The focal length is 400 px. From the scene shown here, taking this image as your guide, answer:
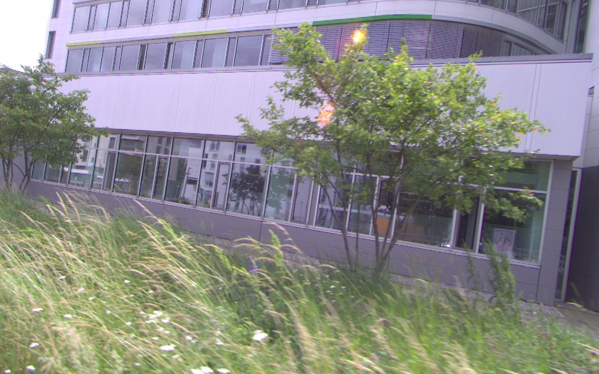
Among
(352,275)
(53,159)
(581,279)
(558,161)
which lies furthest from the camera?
(581,279)

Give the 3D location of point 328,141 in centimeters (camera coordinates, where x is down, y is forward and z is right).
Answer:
(-61, 566, 41)

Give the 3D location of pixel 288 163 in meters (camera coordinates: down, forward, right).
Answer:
(-0.29, 5.24, -0.15)

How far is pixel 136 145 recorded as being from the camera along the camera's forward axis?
695 inches

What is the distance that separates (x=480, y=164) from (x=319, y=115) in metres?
2.15

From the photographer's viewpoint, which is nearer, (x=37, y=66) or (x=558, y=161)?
(x=37, y=66)

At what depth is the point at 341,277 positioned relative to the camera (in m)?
5.51

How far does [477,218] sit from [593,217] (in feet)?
10.4

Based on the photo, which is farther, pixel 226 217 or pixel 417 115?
pixel 226 217

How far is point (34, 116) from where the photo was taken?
8.73 metres

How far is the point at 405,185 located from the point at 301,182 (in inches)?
56.6

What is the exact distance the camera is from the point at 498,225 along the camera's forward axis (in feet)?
35.6

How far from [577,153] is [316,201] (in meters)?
6.83

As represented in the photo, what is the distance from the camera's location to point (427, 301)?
26.3 feet

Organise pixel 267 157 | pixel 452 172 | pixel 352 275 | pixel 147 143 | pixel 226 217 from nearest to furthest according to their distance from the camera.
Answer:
pixel 452 172
pixel 352 275
pixel 267 157
pixel 226 217
pixel 147 143

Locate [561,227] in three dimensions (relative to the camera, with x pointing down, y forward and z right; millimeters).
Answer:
(978, 10295, 6489)

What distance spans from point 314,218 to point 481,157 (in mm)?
8231

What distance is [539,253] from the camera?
10.3 m

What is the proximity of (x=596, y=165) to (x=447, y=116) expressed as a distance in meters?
9.58

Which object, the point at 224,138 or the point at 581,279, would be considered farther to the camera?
the point at 224,138

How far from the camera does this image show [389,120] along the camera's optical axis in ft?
16.9

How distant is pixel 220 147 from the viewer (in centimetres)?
1577

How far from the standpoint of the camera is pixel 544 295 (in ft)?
33.6
